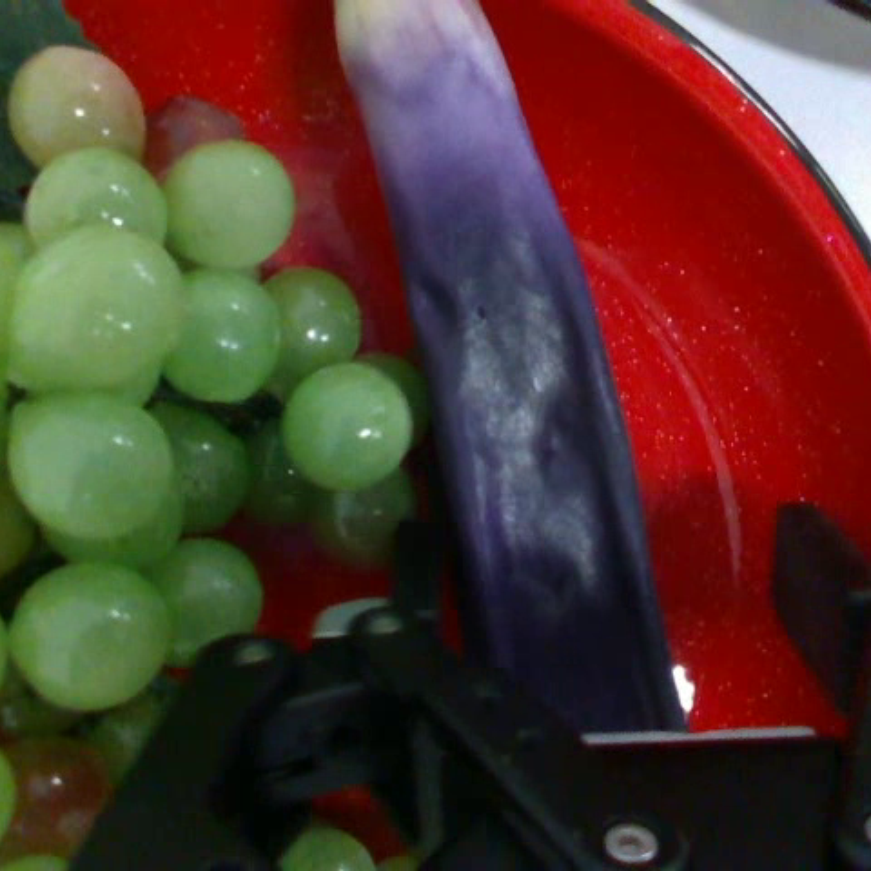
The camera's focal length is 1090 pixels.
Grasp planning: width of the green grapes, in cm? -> 2.1 centimeters
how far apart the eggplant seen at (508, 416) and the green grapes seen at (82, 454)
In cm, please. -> 6.7 centimeters
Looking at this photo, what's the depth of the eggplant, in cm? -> 17.7 centimeters
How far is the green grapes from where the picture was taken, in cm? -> 14.2 centimeters
